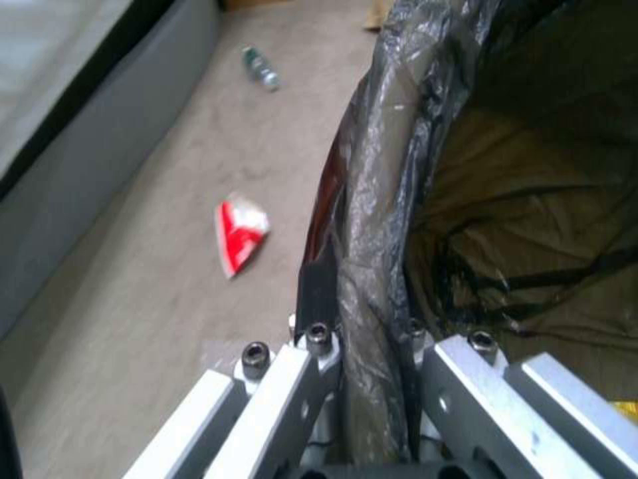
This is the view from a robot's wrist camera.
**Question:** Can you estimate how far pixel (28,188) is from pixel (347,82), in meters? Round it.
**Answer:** around 0.80 meters

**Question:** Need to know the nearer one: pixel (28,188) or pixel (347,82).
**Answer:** pixel (28,188)

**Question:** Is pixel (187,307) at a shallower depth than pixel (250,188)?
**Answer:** yep

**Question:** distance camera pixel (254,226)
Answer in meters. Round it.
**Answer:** around 0.68 meters

